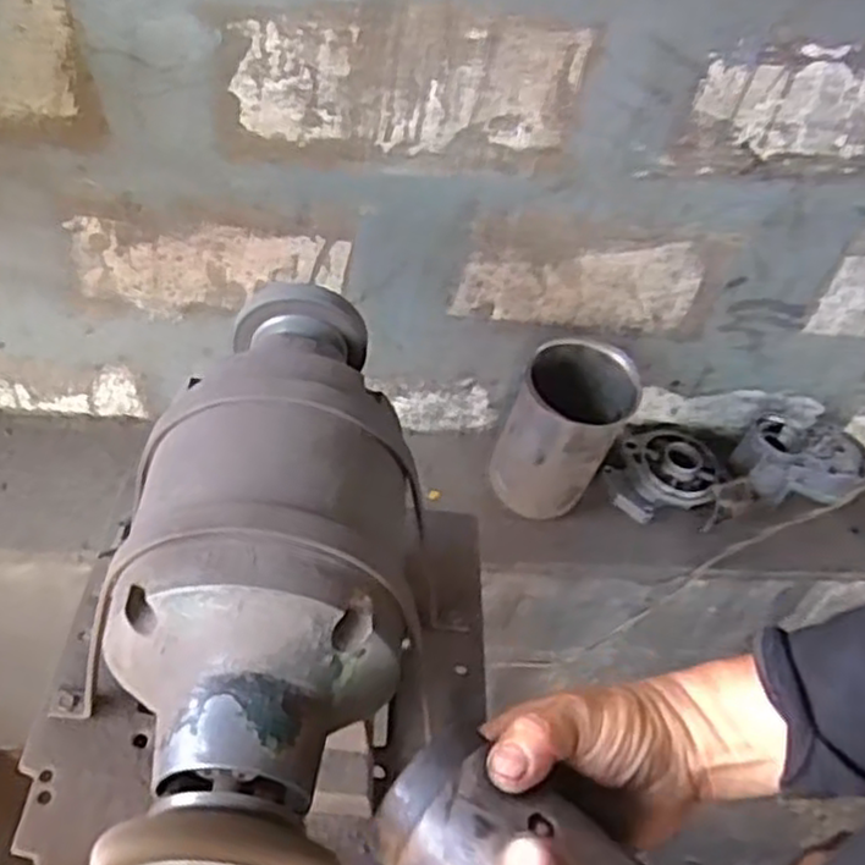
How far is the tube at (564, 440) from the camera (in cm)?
97.2
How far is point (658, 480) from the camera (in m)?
1.03
